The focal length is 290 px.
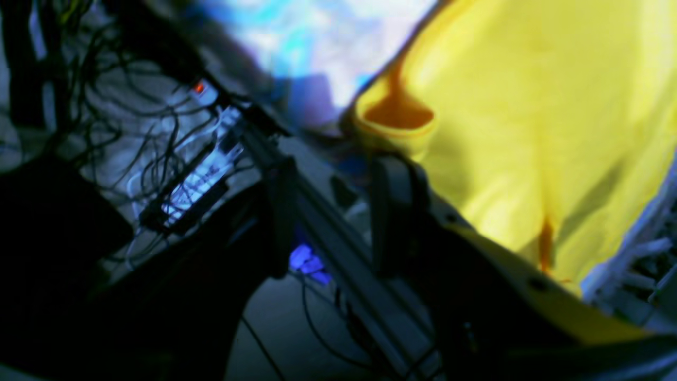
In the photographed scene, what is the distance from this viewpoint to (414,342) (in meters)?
0.272

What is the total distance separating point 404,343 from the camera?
0.275 meters

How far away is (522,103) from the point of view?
6.96 inches

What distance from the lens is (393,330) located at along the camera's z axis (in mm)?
285

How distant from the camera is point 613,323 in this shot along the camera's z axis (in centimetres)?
5.0

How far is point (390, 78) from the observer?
0.413 ft
